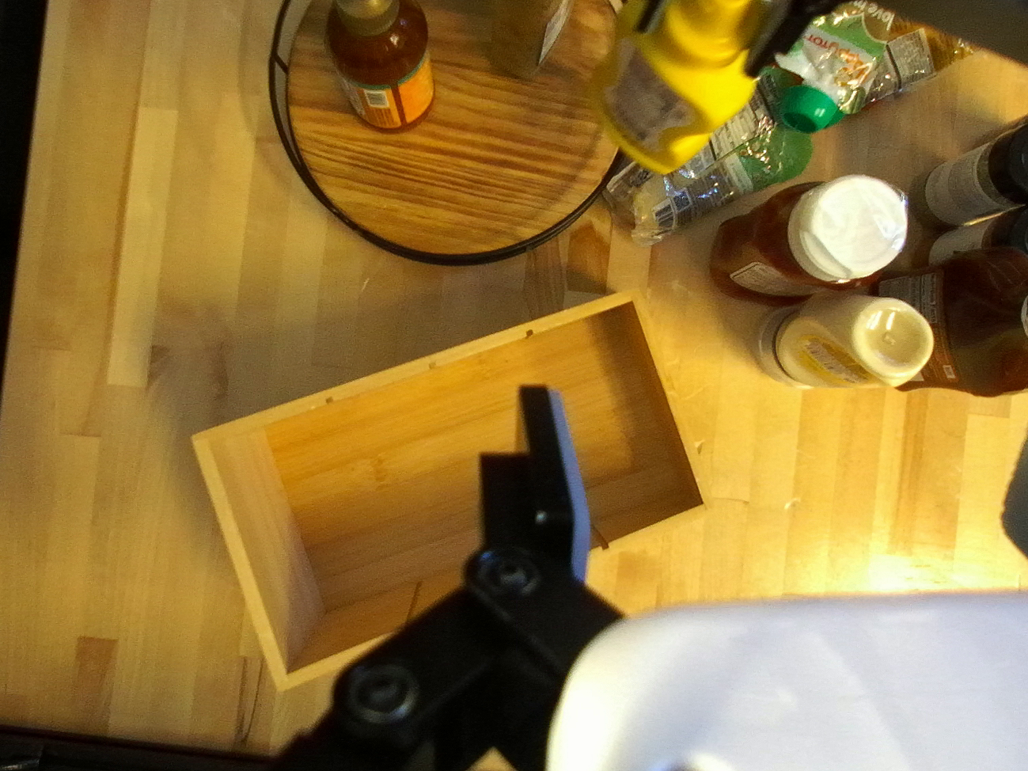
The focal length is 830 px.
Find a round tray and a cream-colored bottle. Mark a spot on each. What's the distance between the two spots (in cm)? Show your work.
Round tray: pixel (460, 190), depth ≈ 55.1 cm
Cream-colored bottle: pixel (846, 342), depth ≈ 44.0 cm
Offset in the image plane ≈ 22.9 cm
Depth offset = 55.1 − 44.0 = 11.1 cm
Straight-line distance = √(offset in the image plane² + depth offset²) = √(22.9² + 11.1²) = 25.4 cm
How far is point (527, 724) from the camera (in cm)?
10.8
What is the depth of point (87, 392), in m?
0.58
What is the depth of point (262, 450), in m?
0.54
